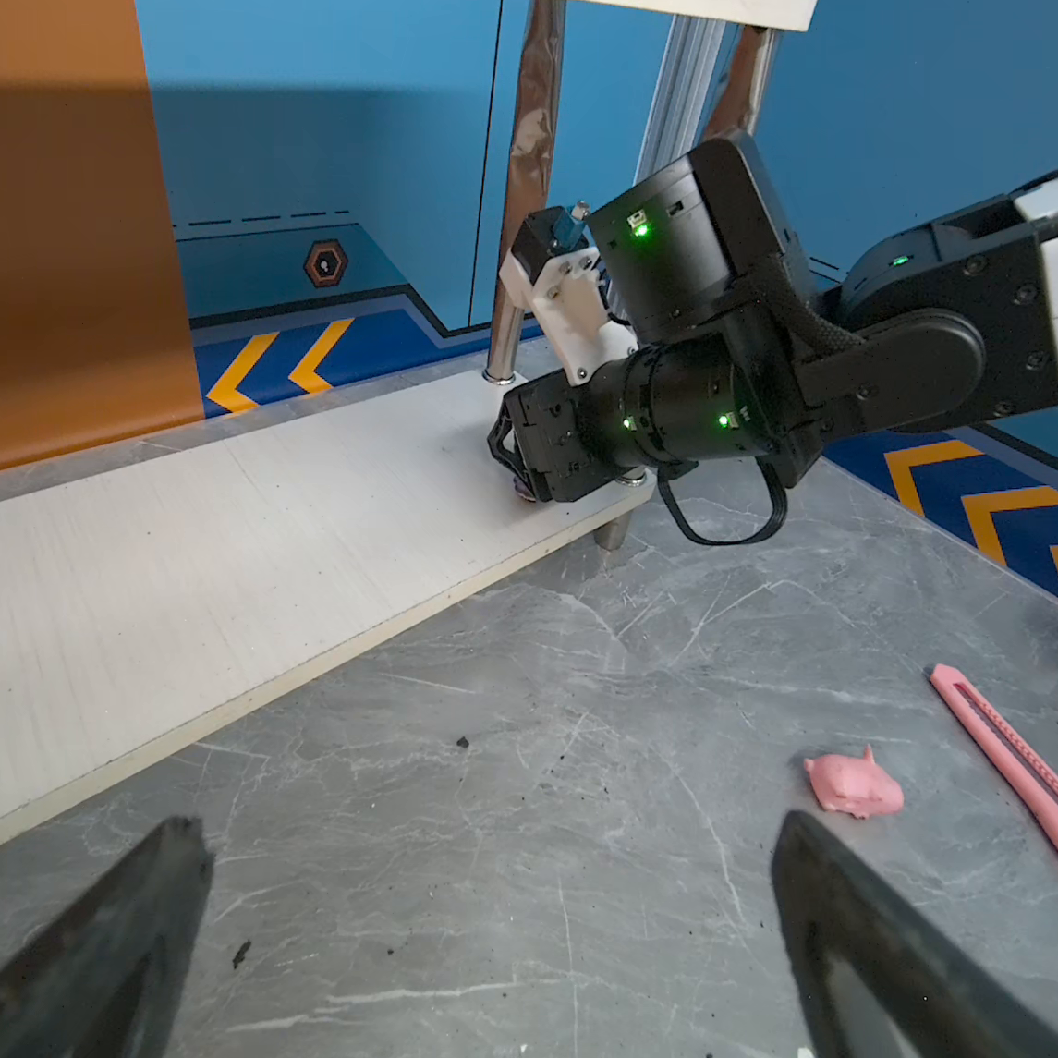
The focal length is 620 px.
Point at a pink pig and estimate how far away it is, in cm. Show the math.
Position in the image: (852, 784)
Opposite edges: (815, 794), (890, 777)
Apparent size = √((890 - 815)² + (794 - 777)²) = 77 px
Real size ≈ 4.2 cm
Distance = focal length × real size / apparent size = 620 × 4.2 / 77 = 33.8 cm
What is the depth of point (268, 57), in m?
0.49
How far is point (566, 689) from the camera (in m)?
0.41
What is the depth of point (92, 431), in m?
0.55
